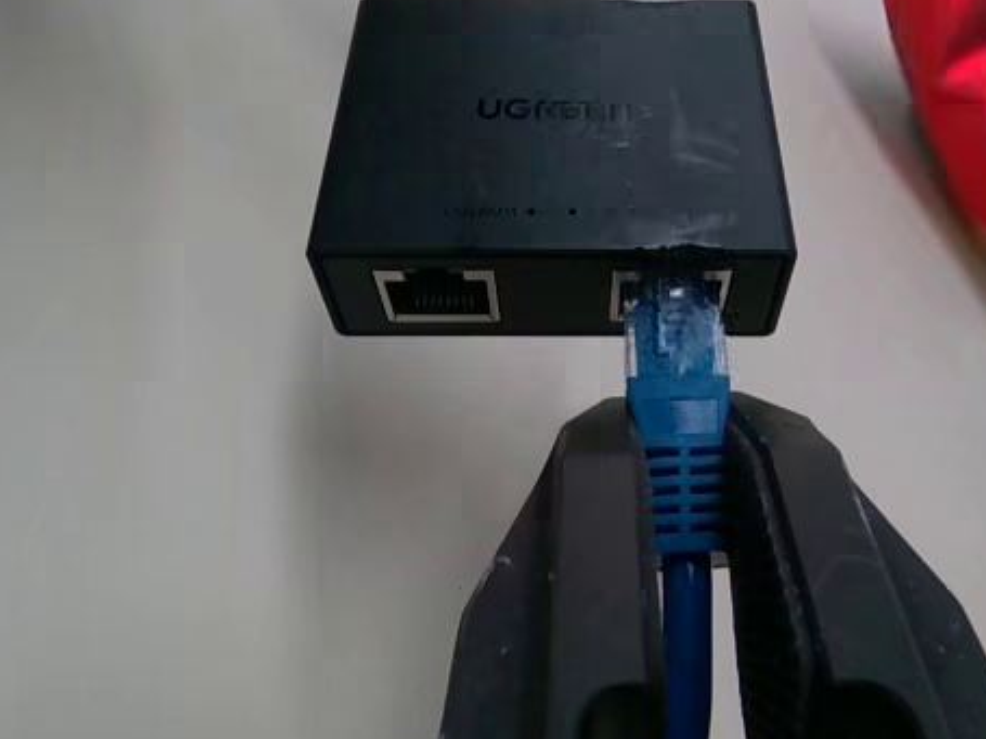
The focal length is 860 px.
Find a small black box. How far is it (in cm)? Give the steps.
Position in the image: (536, 152)
Edges: (326, 166), (781, 166)
Span in the image = 781 - 326 = 455 px
Actual span ≈ 5.6 cm
Distance from the camera = focal length * actual span / span in the image = 860 * 5.6 / 455 = 10.6 cm
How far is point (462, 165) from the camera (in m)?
0.10
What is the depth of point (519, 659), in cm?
6.2
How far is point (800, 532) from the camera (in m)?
0.07
